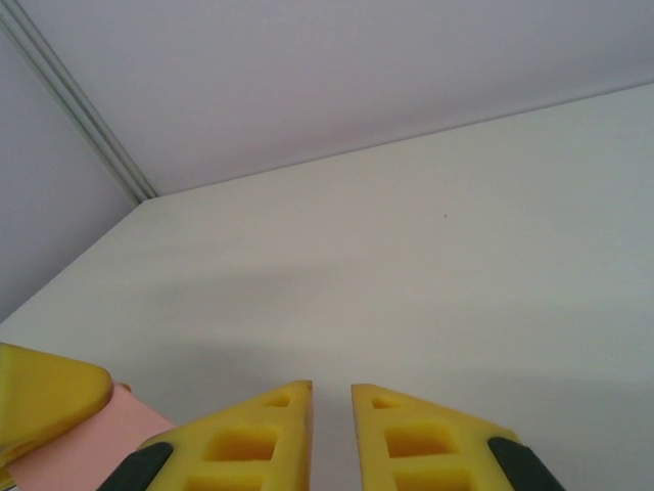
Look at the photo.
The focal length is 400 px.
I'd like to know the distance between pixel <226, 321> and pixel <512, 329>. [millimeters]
About 219 mm.
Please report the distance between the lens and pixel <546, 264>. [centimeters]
Roughly 24.1 cm.
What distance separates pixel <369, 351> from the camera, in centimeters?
Pixel <369, 351> sits about 24.4 cm away.
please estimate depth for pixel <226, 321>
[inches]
Maybe 13.1 in.
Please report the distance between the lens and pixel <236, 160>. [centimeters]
It's roughly 68.3 cm from the lens.
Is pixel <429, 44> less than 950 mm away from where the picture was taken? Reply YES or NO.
YES
